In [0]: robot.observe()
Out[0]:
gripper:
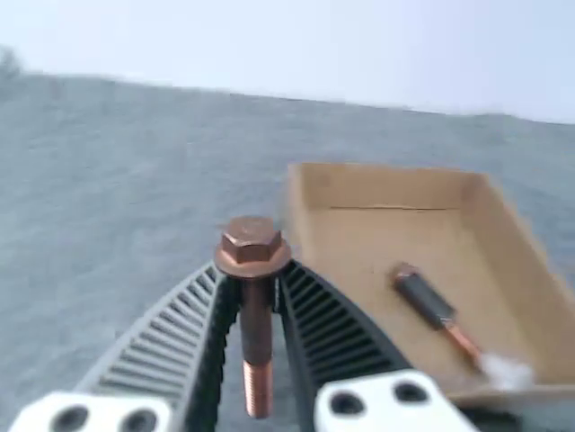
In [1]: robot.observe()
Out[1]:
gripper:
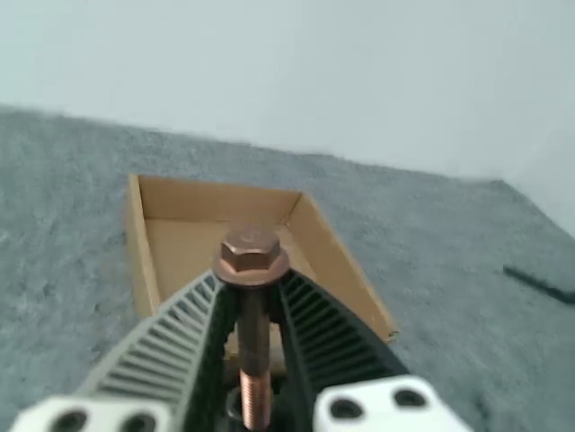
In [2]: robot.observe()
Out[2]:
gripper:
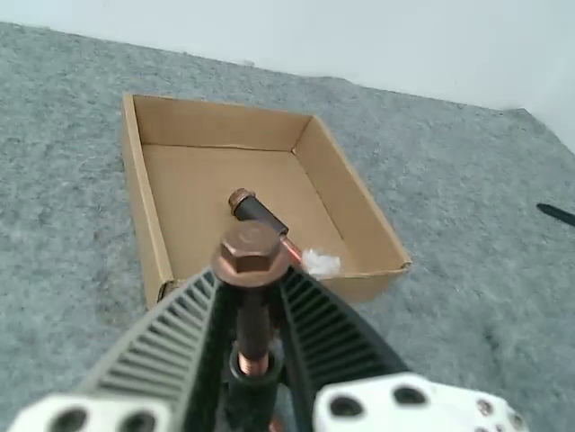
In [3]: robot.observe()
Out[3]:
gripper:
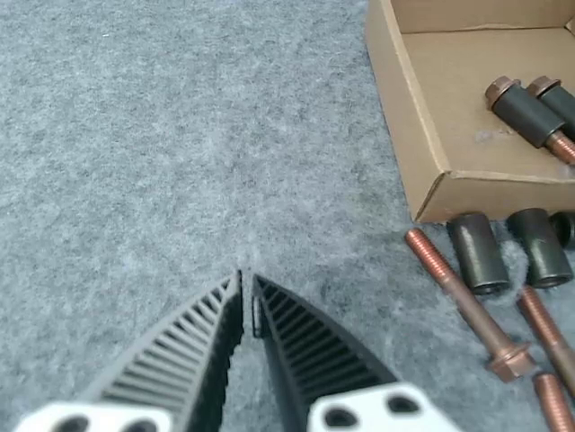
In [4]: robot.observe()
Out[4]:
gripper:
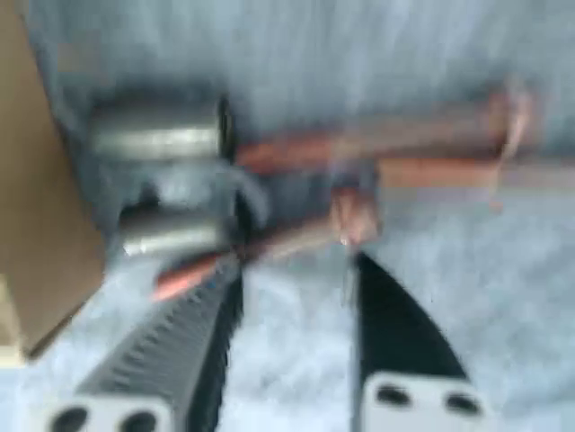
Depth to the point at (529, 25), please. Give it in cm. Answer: Looks like 10.8 cm.
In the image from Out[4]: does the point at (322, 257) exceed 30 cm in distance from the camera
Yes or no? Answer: No
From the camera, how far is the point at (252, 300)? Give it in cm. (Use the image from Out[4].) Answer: Estimated at 15.1 cm.
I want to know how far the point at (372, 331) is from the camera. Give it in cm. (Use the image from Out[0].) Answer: It's roughly 9.2 cm from the lens.
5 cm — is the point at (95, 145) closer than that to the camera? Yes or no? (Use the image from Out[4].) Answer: No
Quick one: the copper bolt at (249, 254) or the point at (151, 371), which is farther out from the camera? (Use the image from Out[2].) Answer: The copper bolt at (249, 254) is more distant.
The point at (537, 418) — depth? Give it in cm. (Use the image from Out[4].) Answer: Roughly 16.0 cm from the viewpoint.
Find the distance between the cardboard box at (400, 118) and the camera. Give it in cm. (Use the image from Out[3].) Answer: Estimated at 21.4 cm.
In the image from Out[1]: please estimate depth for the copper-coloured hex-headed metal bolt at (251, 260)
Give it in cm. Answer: Maybe 11.3 cm.
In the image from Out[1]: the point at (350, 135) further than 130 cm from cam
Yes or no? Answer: No
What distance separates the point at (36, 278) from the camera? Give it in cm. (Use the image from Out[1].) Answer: Somewhere near 29.2 cm.
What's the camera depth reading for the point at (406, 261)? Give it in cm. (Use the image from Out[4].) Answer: I'd estimate 13.8 cm.
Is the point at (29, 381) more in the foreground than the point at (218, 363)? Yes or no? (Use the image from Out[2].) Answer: No
